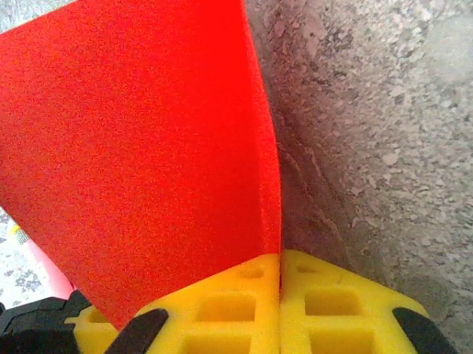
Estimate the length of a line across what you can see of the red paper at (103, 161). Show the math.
True size ≈ 6.9 cm
Edge pixels: (3, 206), (263, 91)
Apparent size = √((263 − 3)² + (206 − 91)²) = 284 px
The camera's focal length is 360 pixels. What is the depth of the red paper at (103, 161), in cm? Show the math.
Distance = focal length × true size ÷ apparent size = 360 × 6.9 ÷ 284 = 8.7 cm
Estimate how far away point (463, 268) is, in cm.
7.2
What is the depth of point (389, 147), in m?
0.080
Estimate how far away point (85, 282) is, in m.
0.091
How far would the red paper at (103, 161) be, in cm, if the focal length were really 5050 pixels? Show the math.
Distance = focal length × true size ÷ apparent size = 5050 × 6.9 ÷ 284 = 122.7 cm
